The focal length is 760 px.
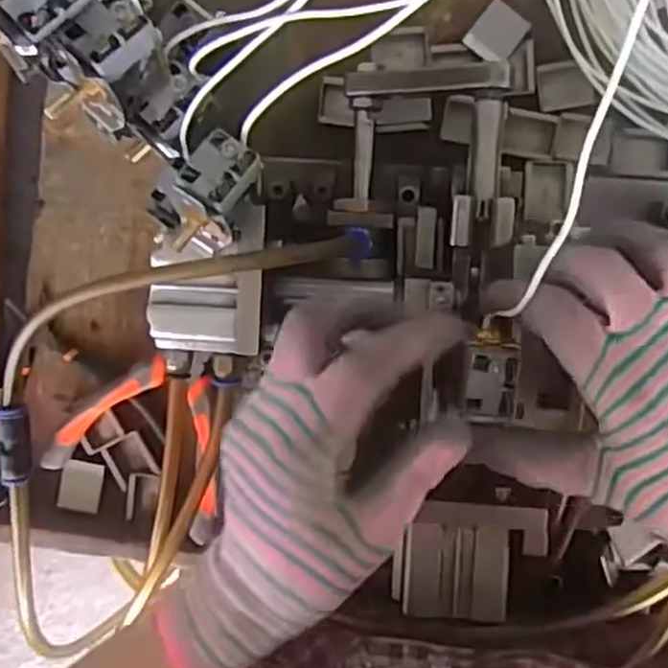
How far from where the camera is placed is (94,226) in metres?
0.47

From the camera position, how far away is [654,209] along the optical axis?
410 mm

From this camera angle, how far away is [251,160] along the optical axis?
0.31 meters

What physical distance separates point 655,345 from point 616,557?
0.19 meters

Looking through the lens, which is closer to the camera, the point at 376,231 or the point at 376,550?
the point at 376,550

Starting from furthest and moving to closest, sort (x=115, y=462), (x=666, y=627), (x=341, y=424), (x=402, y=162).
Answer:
(x=115, y=462) > (x=402, y=162) > (x=666, y=627) > (x=341, y=424)

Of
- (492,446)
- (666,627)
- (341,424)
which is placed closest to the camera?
(341,424)

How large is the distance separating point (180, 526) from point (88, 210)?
0.20 meters

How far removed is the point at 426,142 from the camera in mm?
423

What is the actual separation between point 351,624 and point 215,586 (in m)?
0.11

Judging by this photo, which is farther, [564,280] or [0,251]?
[0,251]

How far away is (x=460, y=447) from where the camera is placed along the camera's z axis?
300mm

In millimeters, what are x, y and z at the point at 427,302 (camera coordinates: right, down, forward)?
(45, -16, 359)

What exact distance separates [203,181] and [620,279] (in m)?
0.17

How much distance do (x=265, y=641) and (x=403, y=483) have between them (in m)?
0.09

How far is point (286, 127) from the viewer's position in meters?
0.44

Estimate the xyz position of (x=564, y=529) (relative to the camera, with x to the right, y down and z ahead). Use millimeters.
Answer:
(122, 102, 400)

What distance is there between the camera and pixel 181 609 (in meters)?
0.33

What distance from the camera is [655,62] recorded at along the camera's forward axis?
1.201 feet

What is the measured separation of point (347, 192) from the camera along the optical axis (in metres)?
0.41

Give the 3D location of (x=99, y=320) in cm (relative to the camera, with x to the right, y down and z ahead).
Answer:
(-14.3, -0.9, 47.0)

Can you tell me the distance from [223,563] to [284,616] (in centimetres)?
3.4

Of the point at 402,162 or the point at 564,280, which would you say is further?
the point at 402,162
